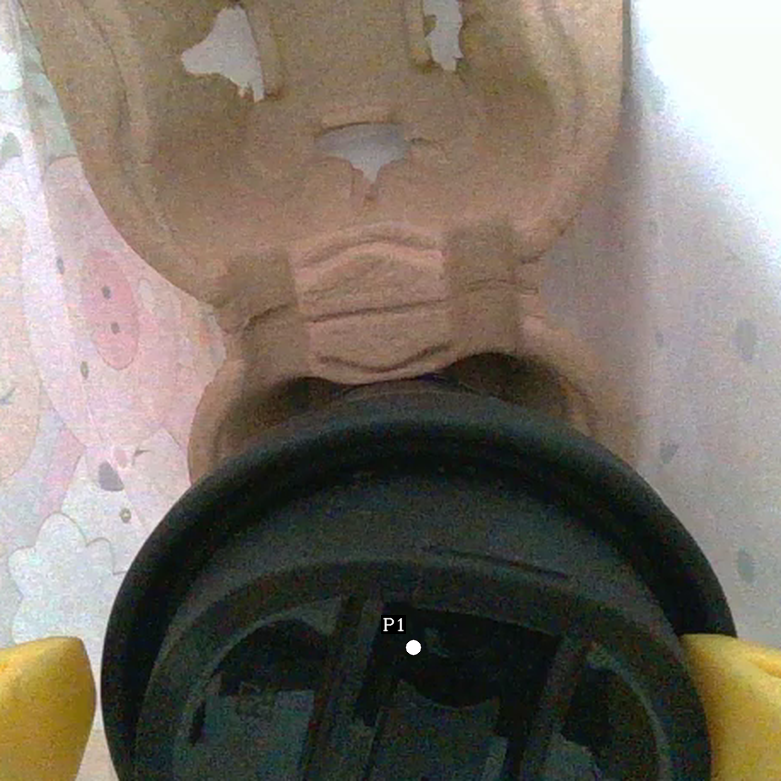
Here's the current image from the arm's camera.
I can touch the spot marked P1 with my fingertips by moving 0.3 centimetres right, 1.6 centimetres up and 1.2 centimetres back.
